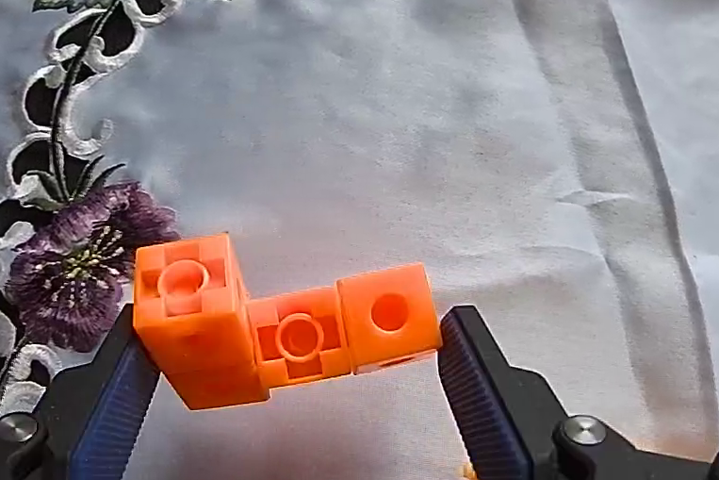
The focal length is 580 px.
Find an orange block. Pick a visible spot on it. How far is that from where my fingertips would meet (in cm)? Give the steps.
Where the fingertips would meet: at (303, 318), depth: about 12.9 cm
Orange block: at (392, 323), depth: about 11.4 cm
Forward = object depth - fingertip depth = 11.4 - 12.9 = -1.5 cm
Right of the fingertips: about 1.8 cm
Down from the fingertips: about -0.3 cm
Straight-line distance = sqrt(forward^2 + right^2 + down^2) = sqrt((-1.5)^2 + 1.8^2 + (-0.3)^2) = 2.4 cm
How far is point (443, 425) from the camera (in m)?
0.142
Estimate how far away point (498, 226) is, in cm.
17.2
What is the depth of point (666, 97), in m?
0.192
